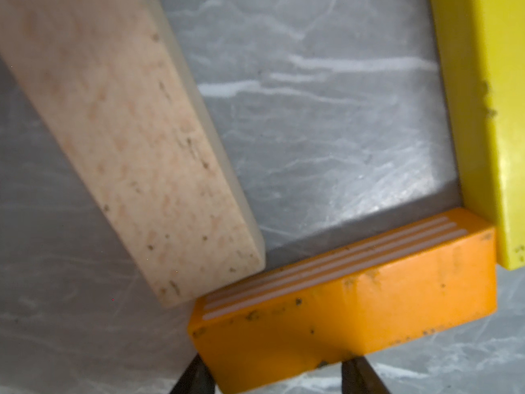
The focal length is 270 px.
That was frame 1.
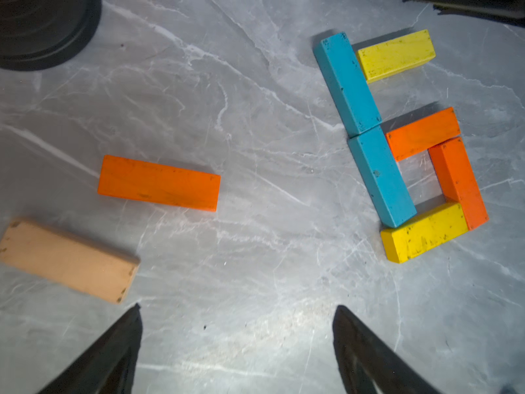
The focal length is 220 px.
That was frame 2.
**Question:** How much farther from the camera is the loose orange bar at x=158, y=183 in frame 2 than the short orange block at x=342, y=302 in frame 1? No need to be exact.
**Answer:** 10 cm

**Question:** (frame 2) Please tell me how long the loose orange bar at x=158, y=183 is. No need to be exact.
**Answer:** 9 cm

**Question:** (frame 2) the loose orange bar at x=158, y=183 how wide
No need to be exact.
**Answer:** 3 cm

